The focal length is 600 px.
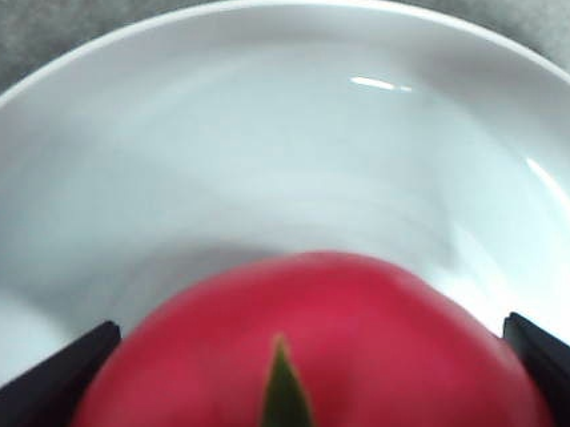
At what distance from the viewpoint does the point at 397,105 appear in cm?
12.3

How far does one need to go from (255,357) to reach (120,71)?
2.37 inches

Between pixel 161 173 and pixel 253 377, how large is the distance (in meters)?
0.056

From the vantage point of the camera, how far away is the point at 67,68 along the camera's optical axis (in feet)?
0.362

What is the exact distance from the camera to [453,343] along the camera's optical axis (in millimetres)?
91

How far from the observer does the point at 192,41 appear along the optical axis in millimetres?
112

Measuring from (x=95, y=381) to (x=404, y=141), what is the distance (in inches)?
2.97

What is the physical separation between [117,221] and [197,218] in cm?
1.7

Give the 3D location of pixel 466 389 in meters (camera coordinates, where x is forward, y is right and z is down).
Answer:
(0.086, 0.026, 0.025)

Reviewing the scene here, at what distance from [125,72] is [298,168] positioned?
0.130ft

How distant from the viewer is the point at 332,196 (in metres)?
0.131

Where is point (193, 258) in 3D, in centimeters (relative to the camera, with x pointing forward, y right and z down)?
(13.4, -2.0, 1.0)

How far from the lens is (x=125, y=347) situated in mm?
95

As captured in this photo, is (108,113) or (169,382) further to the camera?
(108,113)

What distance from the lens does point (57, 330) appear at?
137 mm

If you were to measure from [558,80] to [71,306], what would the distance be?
0.111m

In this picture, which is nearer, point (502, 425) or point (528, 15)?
point (502, 425)

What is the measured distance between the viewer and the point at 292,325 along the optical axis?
9.2 centimetres

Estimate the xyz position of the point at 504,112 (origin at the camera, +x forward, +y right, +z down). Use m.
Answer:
(0.120, 0.044, -0.021)

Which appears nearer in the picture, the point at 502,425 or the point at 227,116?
the point at 502,425

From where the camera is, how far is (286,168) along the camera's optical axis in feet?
0.424
